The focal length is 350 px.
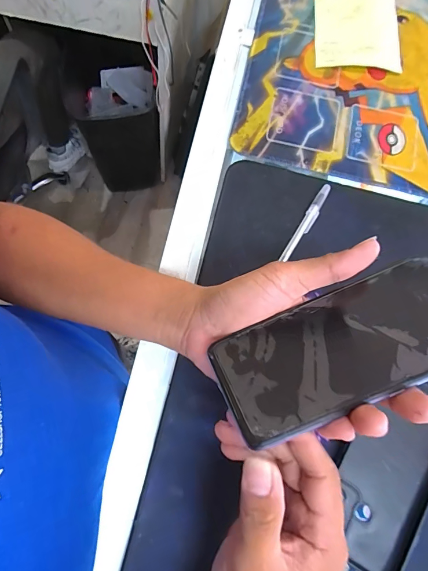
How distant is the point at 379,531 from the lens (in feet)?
1.021

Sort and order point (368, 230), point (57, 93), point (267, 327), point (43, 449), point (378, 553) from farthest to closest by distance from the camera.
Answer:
point (57, 93)
point (368, 230)
point (378, 553)
point (267, 327)
point (43, 449)

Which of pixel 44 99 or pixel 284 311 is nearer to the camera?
pixel 284 311

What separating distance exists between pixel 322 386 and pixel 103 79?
4.601ft

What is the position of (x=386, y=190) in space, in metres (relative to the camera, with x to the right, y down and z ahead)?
(0.183, -0.103, 0.406)

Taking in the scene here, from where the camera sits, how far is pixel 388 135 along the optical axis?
0.422 m

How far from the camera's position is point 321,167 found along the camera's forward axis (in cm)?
40.2

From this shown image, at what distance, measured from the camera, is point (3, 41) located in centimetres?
91.6

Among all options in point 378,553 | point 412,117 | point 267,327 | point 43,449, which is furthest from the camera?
point 412,117

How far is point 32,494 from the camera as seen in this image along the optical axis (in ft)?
0.550

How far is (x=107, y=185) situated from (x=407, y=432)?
4.526 ft

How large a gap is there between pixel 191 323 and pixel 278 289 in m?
0.068

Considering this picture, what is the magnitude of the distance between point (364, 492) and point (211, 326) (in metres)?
0.212

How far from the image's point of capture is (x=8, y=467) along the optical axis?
0.154 metres

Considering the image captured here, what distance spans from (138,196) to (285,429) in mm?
1442

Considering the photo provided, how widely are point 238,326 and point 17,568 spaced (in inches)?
7.17

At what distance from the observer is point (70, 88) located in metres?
1.180

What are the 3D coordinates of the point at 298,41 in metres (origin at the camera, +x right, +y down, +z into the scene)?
(0.098, -0.295, 0.442)

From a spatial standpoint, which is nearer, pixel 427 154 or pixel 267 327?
pixel 267 327

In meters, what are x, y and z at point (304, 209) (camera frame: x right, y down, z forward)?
(0.092, -0.079, 0.383)

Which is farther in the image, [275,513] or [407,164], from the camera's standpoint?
[407,164]

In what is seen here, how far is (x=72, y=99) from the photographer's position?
1234 mm

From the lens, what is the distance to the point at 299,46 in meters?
0.441
